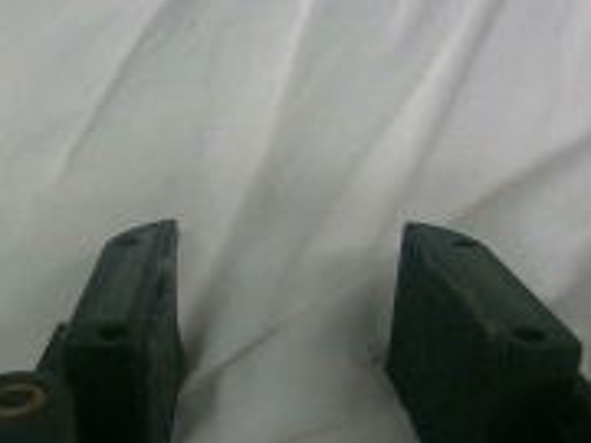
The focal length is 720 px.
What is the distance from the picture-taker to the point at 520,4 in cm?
15.5

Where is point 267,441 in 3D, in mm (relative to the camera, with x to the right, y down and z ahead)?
(-4, 29, 92)

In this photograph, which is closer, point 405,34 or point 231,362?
point 231,362

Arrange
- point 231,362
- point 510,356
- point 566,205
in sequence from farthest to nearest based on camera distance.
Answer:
point 566,205
point 231,362
point 510,356

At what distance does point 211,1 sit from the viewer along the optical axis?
140 mm

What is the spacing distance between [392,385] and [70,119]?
6.7 cm

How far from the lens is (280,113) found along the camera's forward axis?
0.414 ft

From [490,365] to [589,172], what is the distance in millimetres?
63

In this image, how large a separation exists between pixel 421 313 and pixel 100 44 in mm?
76

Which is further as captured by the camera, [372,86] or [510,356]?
[372,86]

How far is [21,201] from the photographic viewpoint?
10.6cm

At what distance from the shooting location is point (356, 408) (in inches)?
3.77

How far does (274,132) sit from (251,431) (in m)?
0.05

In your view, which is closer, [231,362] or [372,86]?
[231,362]

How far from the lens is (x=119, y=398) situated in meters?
0.07

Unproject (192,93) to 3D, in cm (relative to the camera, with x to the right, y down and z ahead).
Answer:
(-1.8, -2.2, 12.5)

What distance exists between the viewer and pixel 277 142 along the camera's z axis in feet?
0.40

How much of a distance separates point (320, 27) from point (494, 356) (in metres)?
0.08

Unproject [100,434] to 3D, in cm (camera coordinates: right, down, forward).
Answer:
(-2.1, 2.3, 7.3)

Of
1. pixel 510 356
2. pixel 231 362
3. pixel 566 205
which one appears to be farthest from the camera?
pixel 566 205

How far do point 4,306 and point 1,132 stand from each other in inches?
1.26

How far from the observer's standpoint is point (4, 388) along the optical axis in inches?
2.71

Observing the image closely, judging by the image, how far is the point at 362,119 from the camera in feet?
0.42
